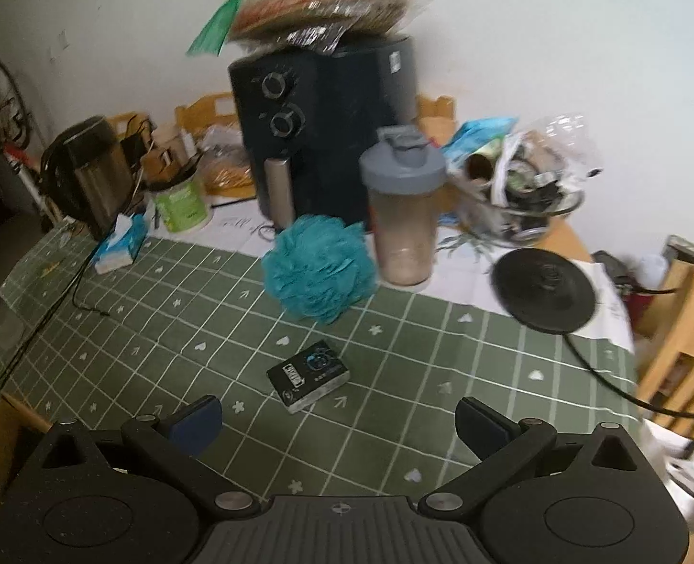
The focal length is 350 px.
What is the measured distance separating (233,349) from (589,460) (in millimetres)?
402

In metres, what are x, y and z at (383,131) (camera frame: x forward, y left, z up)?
(0.353, -0.038, 0.158)

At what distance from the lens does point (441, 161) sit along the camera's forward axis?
33.6 cm

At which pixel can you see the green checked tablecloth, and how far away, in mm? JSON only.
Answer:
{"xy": [177, 315], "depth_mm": 464}

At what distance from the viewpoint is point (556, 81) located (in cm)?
51.3

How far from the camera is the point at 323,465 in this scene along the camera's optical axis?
300mm

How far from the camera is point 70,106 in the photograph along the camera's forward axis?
1.19 meters

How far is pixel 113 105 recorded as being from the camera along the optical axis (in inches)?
42.62

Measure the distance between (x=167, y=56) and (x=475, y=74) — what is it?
0.89 metres

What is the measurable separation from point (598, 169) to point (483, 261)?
0.25m

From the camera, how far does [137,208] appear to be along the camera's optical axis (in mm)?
693

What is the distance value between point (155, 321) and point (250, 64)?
1.234 feet

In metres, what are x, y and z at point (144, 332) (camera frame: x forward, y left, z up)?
(0.448, 0.287, -0.066)

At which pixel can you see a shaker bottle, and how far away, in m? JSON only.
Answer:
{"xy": [405, 210], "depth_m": 0.363}

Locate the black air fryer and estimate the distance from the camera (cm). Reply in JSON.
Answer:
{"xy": [315, 129], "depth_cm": 42.3}

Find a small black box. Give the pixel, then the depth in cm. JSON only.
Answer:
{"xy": [308, 375], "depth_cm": 34.5}

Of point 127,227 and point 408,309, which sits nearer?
point 408,309

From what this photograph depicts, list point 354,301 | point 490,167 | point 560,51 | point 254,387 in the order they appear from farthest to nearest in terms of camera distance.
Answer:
1. point 560,51
2. point 354,301
3. point 254,387
4. point 490,167

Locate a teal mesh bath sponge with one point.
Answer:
[318, 270]

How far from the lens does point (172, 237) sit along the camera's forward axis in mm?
619

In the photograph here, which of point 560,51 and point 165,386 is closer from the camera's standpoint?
point 165,386

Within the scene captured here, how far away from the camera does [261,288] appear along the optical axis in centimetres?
48.6
